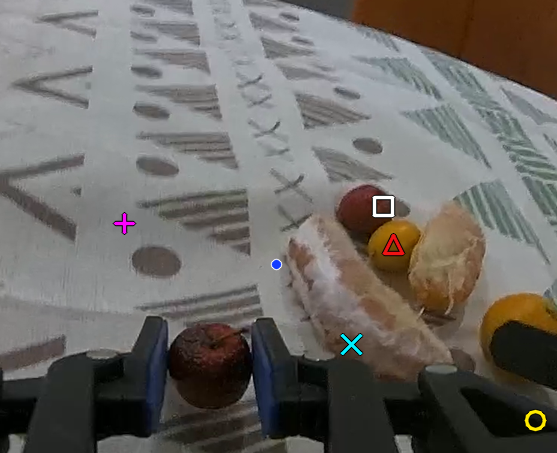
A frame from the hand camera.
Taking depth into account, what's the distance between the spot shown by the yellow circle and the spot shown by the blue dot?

158 mm

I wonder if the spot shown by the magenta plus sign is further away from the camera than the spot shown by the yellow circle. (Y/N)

Y

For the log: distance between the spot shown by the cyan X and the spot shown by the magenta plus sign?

97 mm

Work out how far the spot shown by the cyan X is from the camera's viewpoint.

198 mm

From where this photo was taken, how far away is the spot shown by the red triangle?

240 mm

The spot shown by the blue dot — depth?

230 mm

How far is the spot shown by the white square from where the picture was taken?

256 mm

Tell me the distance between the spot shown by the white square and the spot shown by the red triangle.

24 mm

